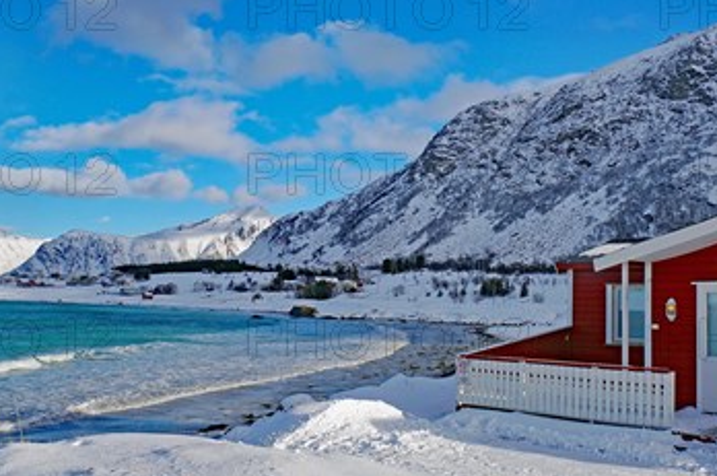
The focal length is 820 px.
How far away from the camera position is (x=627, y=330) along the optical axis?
13757 mm

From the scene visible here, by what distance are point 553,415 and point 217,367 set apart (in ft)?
57.3

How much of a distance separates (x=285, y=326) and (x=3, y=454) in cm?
4293

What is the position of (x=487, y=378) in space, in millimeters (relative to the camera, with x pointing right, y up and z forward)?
(2363, -2564, 14803)

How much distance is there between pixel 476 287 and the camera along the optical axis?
2591 inches

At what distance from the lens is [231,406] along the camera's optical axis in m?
19.7

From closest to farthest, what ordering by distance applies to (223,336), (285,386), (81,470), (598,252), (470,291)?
(81,470)
(598,252)
(285,386)
(223,336)
(470,291)

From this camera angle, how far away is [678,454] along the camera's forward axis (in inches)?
424

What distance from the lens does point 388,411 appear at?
47.6 feet

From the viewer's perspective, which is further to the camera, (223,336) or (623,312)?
(223,336)

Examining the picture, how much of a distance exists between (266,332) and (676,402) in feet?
118

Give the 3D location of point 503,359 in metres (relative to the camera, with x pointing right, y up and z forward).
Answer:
(2.63, -2.20, 14.57)

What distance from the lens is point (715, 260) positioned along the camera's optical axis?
12779 millimetres

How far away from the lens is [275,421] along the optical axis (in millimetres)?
13747

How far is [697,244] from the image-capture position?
42.5 ft

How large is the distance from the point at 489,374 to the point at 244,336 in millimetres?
30681

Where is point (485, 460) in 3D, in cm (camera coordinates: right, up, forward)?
(169, -296, 1079)

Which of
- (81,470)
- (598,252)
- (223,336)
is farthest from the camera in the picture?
(223,336)

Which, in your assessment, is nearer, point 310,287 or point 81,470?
point 81,470

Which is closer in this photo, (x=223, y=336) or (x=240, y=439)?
(x=240, y=439)

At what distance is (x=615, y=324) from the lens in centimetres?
1534

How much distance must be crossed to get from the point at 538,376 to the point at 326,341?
27.7 meters

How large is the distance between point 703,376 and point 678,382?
1.65ft
